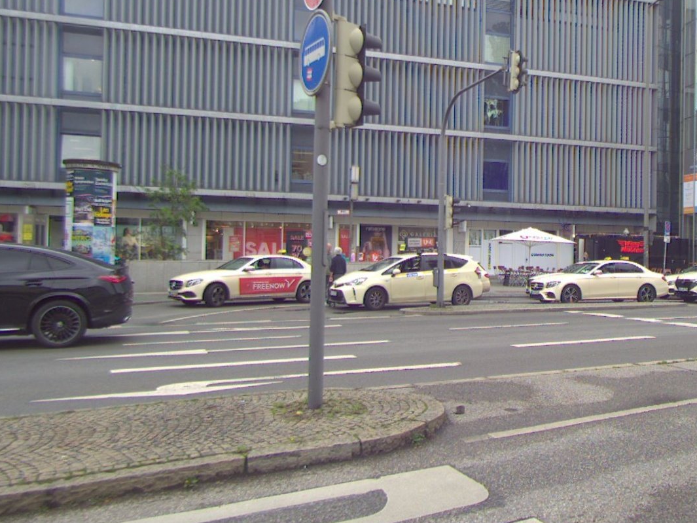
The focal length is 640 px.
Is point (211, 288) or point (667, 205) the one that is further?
point (667, 205)

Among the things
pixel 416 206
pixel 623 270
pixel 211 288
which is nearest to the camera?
pixel 211 288

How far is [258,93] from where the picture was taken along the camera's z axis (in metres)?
35.8

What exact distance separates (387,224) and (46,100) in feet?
61.5

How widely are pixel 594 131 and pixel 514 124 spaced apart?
5.56 metres

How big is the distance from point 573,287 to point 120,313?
1388cm

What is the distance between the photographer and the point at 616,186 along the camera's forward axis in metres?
39.7

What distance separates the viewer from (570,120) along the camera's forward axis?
126 ft

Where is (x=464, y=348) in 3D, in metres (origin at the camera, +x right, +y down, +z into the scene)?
(1.76, 1.26, 9.59)

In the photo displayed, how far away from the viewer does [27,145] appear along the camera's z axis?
35.1 m

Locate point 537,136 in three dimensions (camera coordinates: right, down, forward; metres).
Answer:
(11.56, -7.38, 38.05)

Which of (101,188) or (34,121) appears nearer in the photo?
(101,188)

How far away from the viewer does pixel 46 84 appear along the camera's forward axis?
35.0 m

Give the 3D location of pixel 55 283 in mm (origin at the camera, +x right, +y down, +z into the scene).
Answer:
(-4429, 308, 10944)

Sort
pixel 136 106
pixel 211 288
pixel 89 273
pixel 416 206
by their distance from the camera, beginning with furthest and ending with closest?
pixel 416 206
pixel 136 106
pixel 211 288
pixel 89 273

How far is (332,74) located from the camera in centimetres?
535

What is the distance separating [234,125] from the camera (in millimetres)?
35723

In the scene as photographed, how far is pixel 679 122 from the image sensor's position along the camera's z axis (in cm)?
3646

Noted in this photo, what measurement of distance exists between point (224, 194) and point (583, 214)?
21.8 metres

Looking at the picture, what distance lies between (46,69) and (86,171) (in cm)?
1705

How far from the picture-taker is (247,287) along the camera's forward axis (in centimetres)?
1960

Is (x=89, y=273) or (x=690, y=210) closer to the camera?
(x=89, y=273)

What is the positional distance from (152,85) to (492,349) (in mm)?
30466
